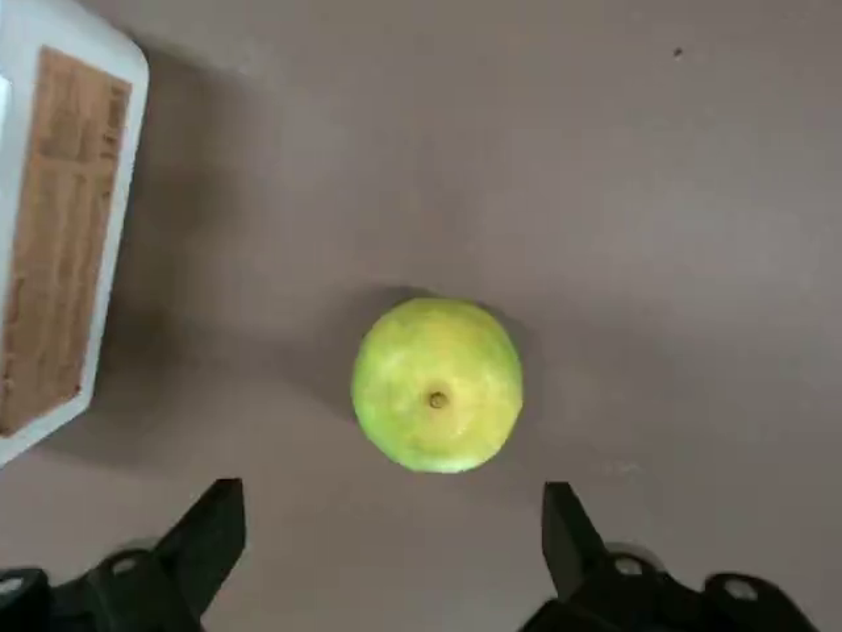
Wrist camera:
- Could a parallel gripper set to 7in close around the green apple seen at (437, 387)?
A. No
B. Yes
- B
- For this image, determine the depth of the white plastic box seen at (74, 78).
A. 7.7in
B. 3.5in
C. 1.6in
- A
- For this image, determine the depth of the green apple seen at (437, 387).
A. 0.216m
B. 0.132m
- A
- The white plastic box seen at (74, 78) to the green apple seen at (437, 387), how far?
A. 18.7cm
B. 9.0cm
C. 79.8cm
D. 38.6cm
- A
